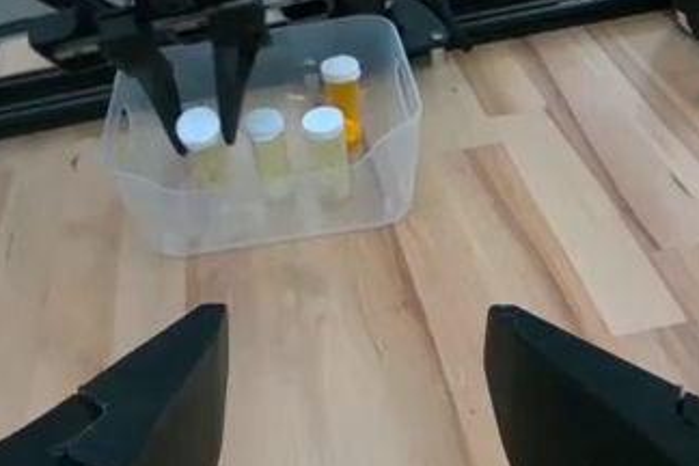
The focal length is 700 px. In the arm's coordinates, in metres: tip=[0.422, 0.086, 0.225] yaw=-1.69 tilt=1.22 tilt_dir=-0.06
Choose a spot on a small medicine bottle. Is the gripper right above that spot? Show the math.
Small medicine bottle: pixel (264, 121)
Where the gripper would land: below the image
Error right in the image ≈ -0.060 m
Error up in the image ≈ 0.304 m
Image right, in the arm's axes = (cos(yaw), sin(yaw)) = (cos(-1.69), sin(-1.69)) = (-0.119, -0.993)
Image up, in the arm's axes = (-sin(yaw), cos(yaw)) = (0.993, -0.119)
Move = error right × image right + error up × image up = -0.060 × (-0.119, -0.993) + 0.304 × (0.993, -0.119) = (0.309, 0.023) m
Goal = tip + move = (0.422, 0.086) + (0.309, 0.023) = (0.731, 0.109) m
Length of the move = √(0.309² + 0.023²) = 0.310 m
Lined up (within 0.02 m)? 0.310 ≥ 0.02, so no
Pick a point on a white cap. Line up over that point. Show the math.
White cap: pixel (197, 128)
Where the gripper would land: below the image
Error right in the image ≈ -0.093 m
Error up in the image ≈ 0.268 m
Image right, in the arm's axes = (cos(yaw), sin(yaw)) = (cos(-1.69), sin(-1.69)) = (-0.119, -0.993)
Image up, in the arm's axes = (-sin(yaw), cos(yaw)) = (0.993, -0.119)
Move = error right × image right + error up × image up = -0.093 × (-0.119, -0.993) + 0.268 × (0.993, -0.119) = (0.277, 0.060) m
Goal = tip + move = (0.422, 0.086) + (0.277, 0.060) = (0.699, 0.146) m
Length of the move = √(0.277² + 0.060²) = 0.283 m
Lined up already (within 0.02 m)? 0.283 ≥ 0.02, so no
